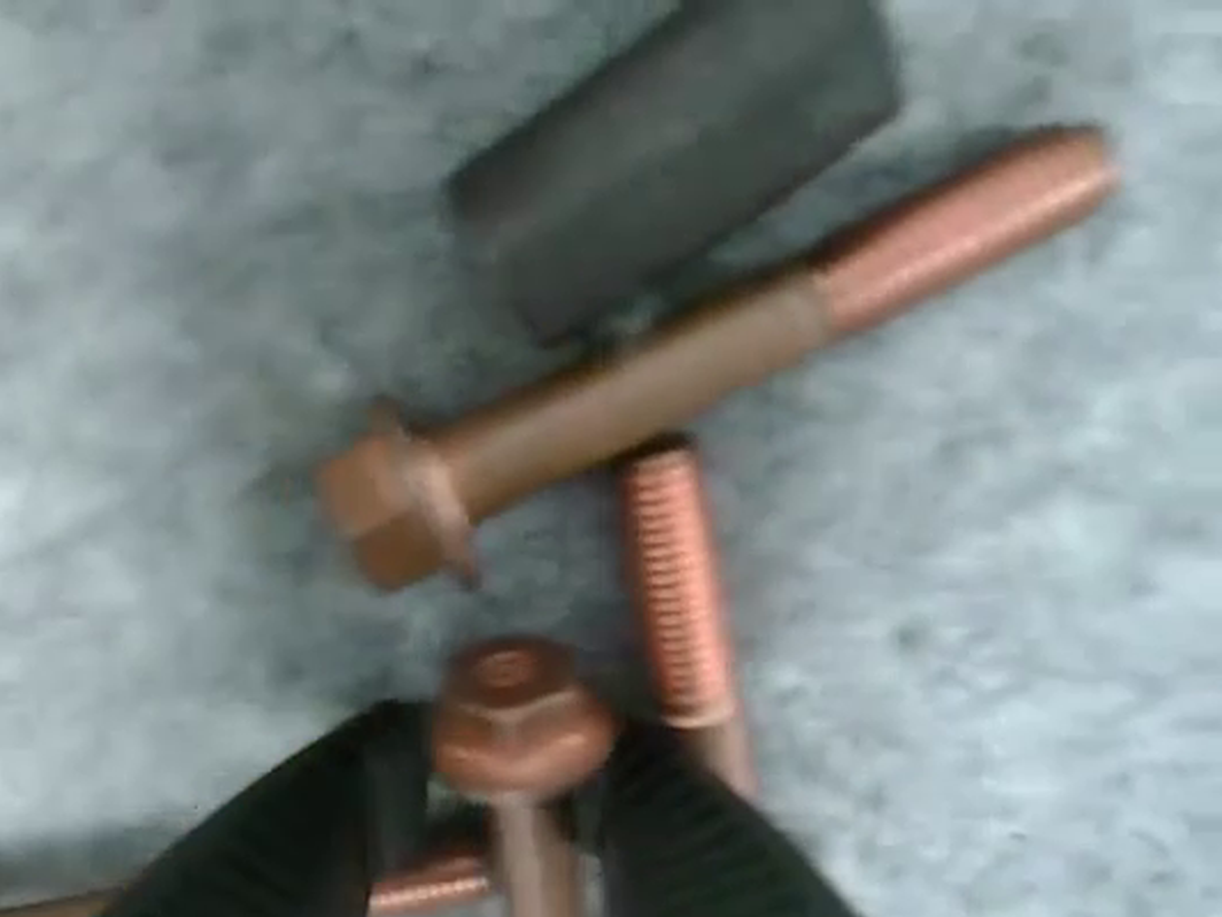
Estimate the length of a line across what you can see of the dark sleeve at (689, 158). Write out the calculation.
Real size: about 1.6 cm
Edge pixels: (617, 56), (738, 227)
Size in the image = sqrt((738 - 617)^2 + (227 - 56)^2) = 209 px
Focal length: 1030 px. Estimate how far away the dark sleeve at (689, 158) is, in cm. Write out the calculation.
Distance = focal length * real size / size in the image = 1030 * 1.6 / 209 = 7.9 cm
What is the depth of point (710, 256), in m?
0.098
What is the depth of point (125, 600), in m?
0.114
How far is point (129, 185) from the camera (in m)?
0.096
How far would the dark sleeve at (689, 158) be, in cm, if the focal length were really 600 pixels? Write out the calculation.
Distance = focal length * real size / size in the image = 600 * 1.6 / 209 = 4.6 cm
